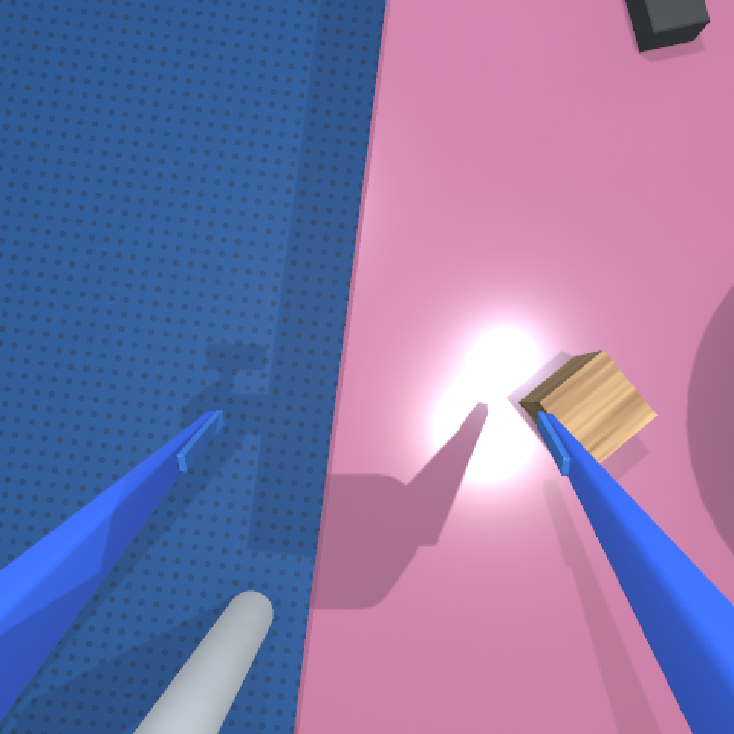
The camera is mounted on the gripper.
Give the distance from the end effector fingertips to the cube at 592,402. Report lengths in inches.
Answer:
2.9 inches
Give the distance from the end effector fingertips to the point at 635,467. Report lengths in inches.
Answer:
4.3 inches
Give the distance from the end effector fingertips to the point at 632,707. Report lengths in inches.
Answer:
6.0 inches
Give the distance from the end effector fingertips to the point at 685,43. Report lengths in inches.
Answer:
7.8 inches
